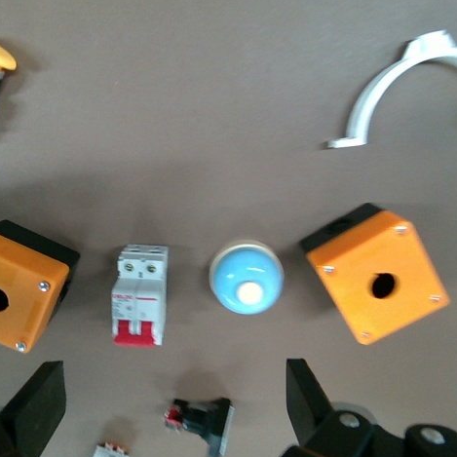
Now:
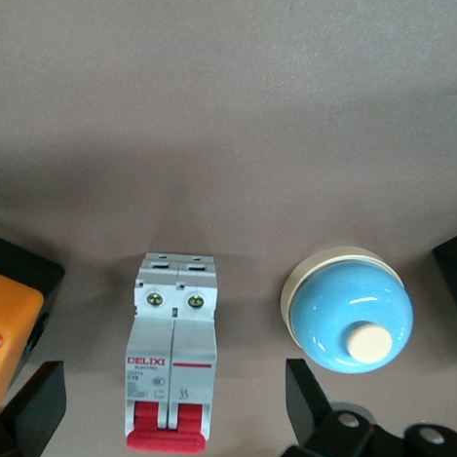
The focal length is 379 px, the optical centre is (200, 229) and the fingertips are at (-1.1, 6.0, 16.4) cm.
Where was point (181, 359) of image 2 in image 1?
[140, 295]
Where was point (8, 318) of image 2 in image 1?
[52, 275]
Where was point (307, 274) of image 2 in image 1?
[222, 256]
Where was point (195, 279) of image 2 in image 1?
[151, 256]
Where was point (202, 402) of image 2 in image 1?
[152, 320]
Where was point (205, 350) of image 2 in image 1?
[153, 291]
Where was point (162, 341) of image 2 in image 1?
[131, 287]
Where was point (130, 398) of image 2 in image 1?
[115, 317]
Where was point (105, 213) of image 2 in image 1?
[103, 221]
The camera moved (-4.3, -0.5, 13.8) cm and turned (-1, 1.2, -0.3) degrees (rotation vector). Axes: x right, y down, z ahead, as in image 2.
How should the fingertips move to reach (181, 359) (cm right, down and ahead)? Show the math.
In image 1: (140, 295)
Lens distortion: small
Without the rotation = (140, 295) rotated by (1, -1.2, 0.3) degrees = (132, 288)
Disparity in y = 288 - 359 = -71 px
Pixels from centre = 288 - 229 = 59 px
Depth = (focal length * move down - pixels from centre * move ahead) / disparity = (379 * (-0.5) - 59 * 13.8) / (-71) = (-189.5 - 814.2) / (-71) = -1003.7 / (-71) = 14.1 cm
Right of the camera = (x - centre x) * depth / focal length = (181 - 200) * 14.1 / 379 = -0.7 cm
Down from the camera = (y - centre y) * depth / focal length = (359 - 229) * 14.1 / 379 = 4.8 cm
From the fingertips = (right, down, depth) - fingertips = (-0.7, 4.8, 14.1) - (-1.1, 6.0, 16.4) = (0.4, -1.2, -2.3) cm
Between the fingers? maybe
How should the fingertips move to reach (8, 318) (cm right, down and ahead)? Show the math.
In image 1: (52, 275)
Lens distortion: small
Without the rotation = (52, 275) rotated by (1, -1.2, 0.3) degrees = (43, 268)
Disparity in y = 268 - 318 = -50 px
Pixels from centre = 268 - 229 = 39 px
Depth = (focal length * move down - pixels from centre * move ahead) / disparity = (379 * (-0.5) - 39 * 13.8) / (-50) = (-189.5 - 538.2) / (-50) = -727.7 / (-50) = 14.6 cm
Right of the camera = (x - centre x) * depth / focal length = (8 - 200) * 14.6 / 379 = -7.4 cm
Down from the camera = (y - centre y) * depth / focal length = (318 - 229) * 14.6 / 379 = 3.4 cm
From the fingertips = (right, down, depth) - fingertips = (-7.4, 3.4, 14.6) - (-1.1, 6.0, 16.4) = (-6.3, -2.6, -1.8) cm
Between the fingers? no
